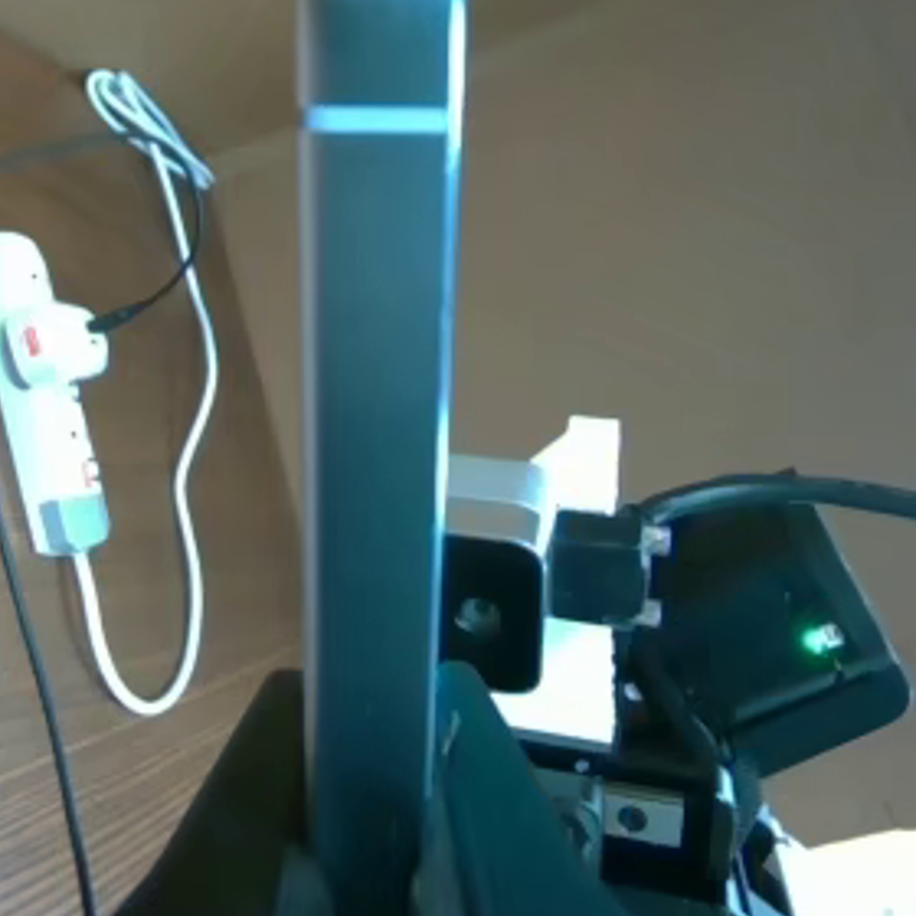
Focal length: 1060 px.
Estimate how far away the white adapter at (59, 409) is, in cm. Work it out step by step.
Real size ≈ 19.8 cm
Opposite edges: (20, 238), (91, 543)
Size in the image = √((91 − 20)² + (543 − 238)²) = 313 px
Distance = focal length × real size / size in the image = 1060 × 19.8 / 313 = 67.1 cm
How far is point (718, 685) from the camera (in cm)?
26.9
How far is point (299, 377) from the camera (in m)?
1.06
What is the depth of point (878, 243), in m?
0.89
